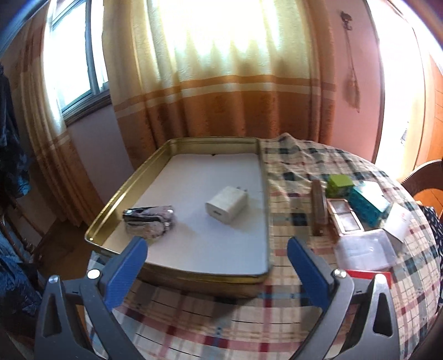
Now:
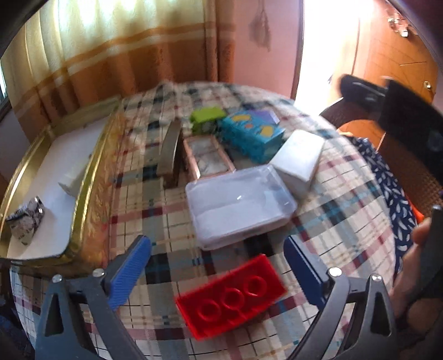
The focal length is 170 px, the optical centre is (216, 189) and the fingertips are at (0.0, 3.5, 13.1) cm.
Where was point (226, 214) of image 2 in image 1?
[362, 260]
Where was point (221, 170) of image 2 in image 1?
[356, 228]
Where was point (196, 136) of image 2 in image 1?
[333, 197]
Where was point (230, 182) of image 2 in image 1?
[362, 239]
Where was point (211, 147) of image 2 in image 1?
[345, 208]
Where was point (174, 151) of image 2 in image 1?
[325, 207]
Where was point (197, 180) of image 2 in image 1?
[342, 233]
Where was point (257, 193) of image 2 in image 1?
[377, 248]
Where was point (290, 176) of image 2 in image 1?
[394, 238]
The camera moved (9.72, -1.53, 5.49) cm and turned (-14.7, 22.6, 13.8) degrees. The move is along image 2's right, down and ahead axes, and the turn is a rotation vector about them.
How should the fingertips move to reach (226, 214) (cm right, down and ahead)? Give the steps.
Same point in image 1: (362, 260)
Lens distortion: too large to triangulate
Estimated depth ≈ 12.1 cm
Right of the camera = (x − centre x) × depth ÷ focal length = (226 − 216) × 12.1 ÷ 170 = 0.7 cm
Down from the camera = (y − centre y) × depth ÷ focal length = (214 − 189) × 12.1 ÷ 170 = 1.8 cm
Offset = (right, down, depth) − fingertips = (0.7, 1.8, 12.1) − (0.0, 3.5, 13.1) = (0.7, -1.7, -1.0) cm
Would the fingertips close on that exact spot? no
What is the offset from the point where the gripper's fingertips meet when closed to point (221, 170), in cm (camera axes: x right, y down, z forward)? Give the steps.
Same point in image 1: (356, 228)
Lens distortion: too large to triangulate
Estimated depth ≈ 15.6 cm
Right of the camera = (x − centre x) × depth ÷ focal length = (221 − 216) × 15.6 ÷ 170 = 0.5 cm
Down from the camera = (y − centre y) × depth ÷ focal length = (170 − 189) × 15.6 ÷ 170 = -1.7 cm
Offset = (right, down, depth) − fingertips = (0.5, -1.7, 15.6) − (0.0, 3.5, 13.1) = (0.5, -5.2, 2.5) cm
Would the fingertips close on that exact spot? no
